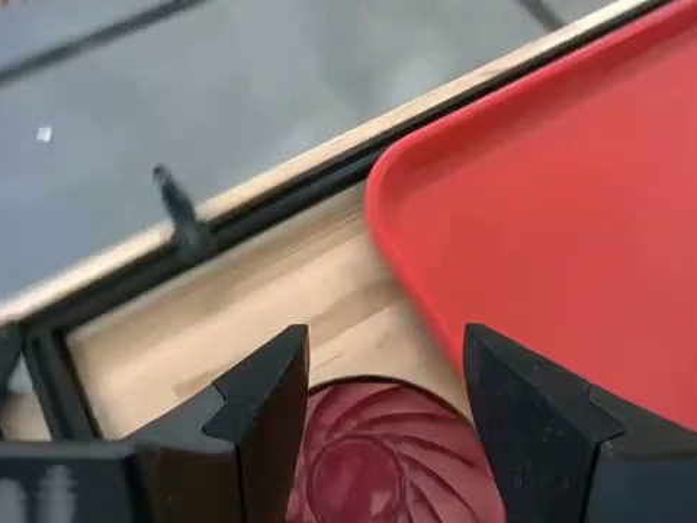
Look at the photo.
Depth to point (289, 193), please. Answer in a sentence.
The camera sees point (289, 193) at a depth of 13.7in.
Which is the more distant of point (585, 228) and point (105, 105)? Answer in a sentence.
Between point (585, 228) and point (105, 105), the more distant from the lens is point (105, 105).
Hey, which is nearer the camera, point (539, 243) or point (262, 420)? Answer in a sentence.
Of point (539, 243) and point (262, 420), nearest the camera position is point (262, 420).
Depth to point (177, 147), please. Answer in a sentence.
Point (177, 147) sits 56.5in from the camera.
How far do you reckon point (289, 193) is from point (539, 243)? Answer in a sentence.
The real-world distance between point (289, 193) and point (539, 243) is approximately 7.5in.
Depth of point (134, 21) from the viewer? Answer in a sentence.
The distance from the camera to point (134, 21) is 64.0in.
